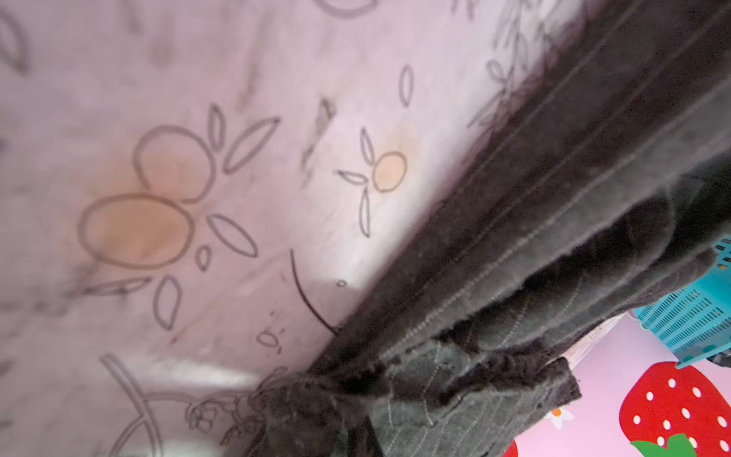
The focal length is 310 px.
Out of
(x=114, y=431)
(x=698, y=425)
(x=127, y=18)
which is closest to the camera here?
(x=127, y=18)

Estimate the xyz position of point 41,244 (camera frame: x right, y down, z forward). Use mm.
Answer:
(-39, 2, 35)

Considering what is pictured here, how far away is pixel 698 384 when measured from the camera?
60.8cm

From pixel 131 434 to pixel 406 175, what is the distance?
72 millimetres

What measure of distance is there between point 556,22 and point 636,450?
0.847 meters

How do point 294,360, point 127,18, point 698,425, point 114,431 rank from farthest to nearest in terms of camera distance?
1. point 698,425
2. point 294,360
3. point 114,431
4. point 127,18

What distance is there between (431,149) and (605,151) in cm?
3.1

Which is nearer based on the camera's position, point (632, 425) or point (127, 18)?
point (127, 18)

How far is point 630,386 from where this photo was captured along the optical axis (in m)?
0.651

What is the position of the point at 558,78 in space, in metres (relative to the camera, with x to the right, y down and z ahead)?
(0.039, -0.028, 0.068)

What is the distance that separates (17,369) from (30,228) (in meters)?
0.022

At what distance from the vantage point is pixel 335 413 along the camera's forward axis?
0.257 feet

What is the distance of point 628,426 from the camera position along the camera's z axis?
0.638 metres

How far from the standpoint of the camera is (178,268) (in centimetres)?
4.6

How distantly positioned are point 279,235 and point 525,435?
2.831 ft

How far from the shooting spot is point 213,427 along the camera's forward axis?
7.2 cm

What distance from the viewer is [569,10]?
64 mm

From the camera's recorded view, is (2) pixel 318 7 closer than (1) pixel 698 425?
Yes

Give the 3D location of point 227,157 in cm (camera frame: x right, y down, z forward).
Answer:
(-1.9, -0.9, 4.2)

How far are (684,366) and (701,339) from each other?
12.1cm

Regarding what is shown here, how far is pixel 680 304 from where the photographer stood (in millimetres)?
484

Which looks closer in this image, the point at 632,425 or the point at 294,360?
the point at 294,360

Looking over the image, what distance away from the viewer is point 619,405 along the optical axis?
2.139 ft
